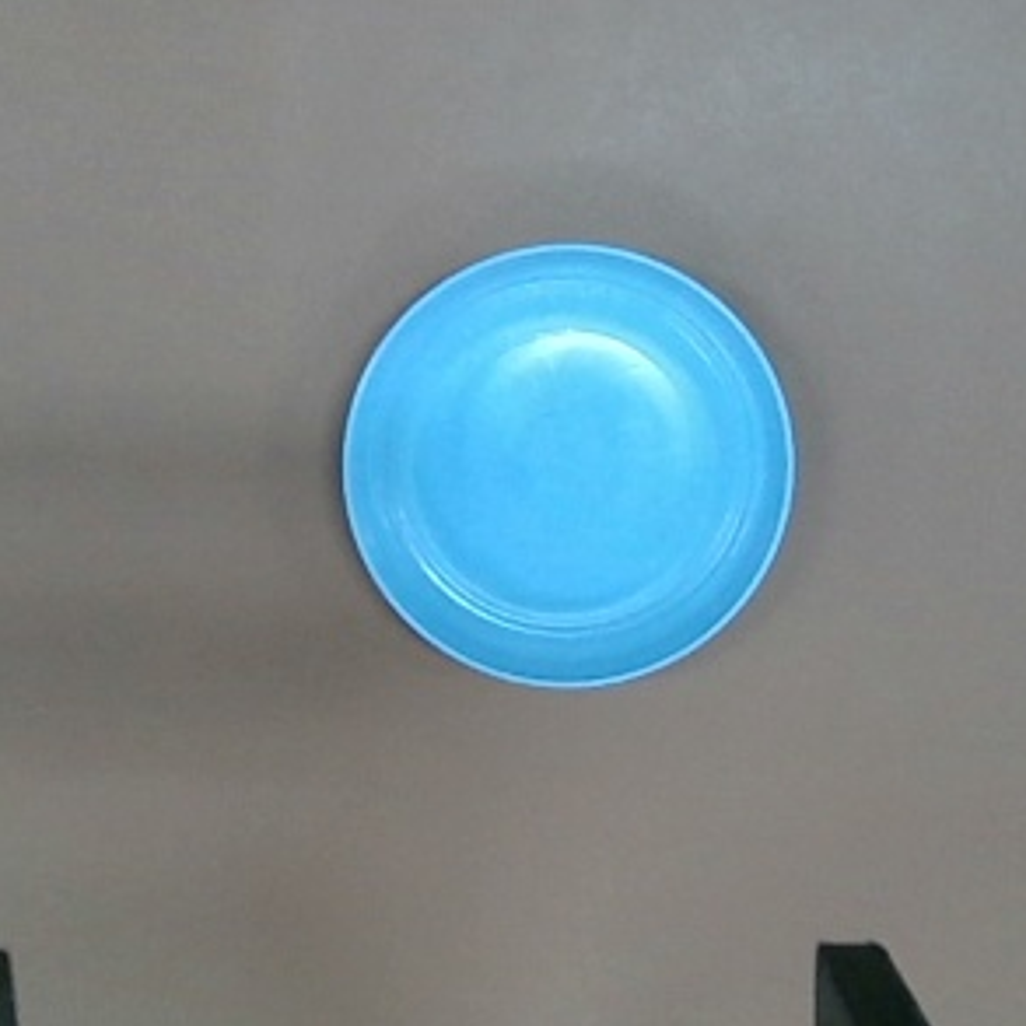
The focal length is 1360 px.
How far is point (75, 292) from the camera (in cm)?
60.7
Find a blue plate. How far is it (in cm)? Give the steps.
Location: (572, 428)
Endpoints: (344, 465), (793, 465)
Apparent size = 793 - 344 = 449 px
Physical size ~ 19.7 cm
Distance from the camera = focal length * physical size / apparent size = 1360 * 19.7 / 449 = 59.7 cm
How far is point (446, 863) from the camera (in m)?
0.654
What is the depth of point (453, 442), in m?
0.612
